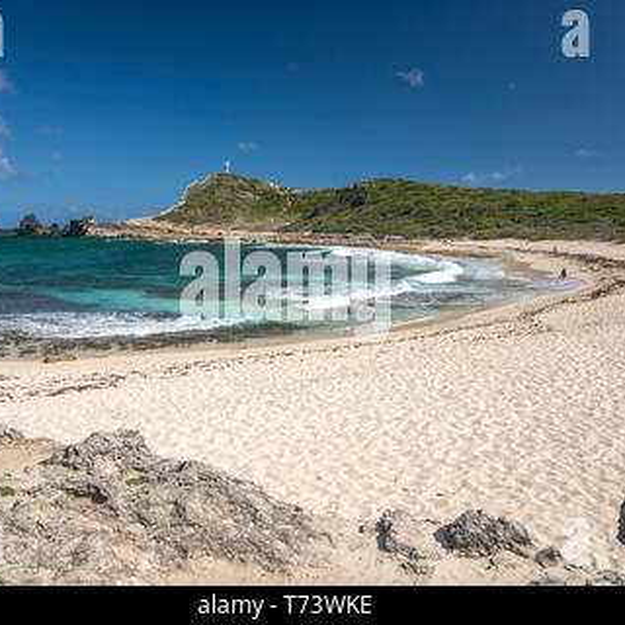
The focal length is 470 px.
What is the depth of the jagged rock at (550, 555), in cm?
376.1
